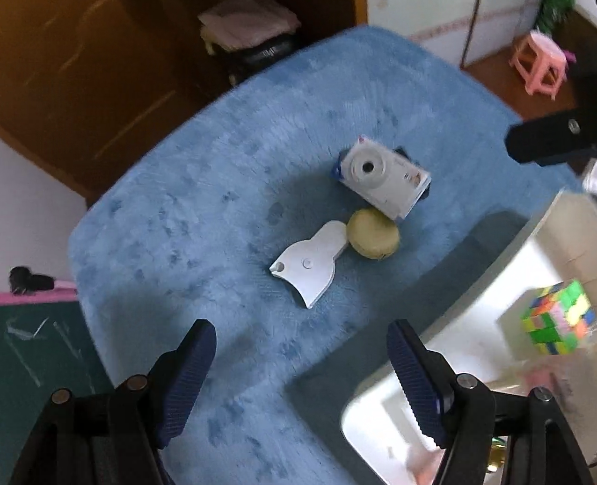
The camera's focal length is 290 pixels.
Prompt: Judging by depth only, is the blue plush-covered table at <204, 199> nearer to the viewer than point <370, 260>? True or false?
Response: false

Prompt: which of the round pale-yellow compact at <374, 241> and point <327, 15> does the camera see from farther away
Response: point <327, 15>

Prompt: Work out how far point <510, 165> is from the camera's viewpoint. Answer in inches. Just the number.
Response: 10.9

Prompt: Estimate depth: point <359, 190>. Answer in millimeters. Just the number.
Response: 272

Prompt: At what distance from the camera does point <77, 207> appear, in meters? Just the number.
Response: 1.048

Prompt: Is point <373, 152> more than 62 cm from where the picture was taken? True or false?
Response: false

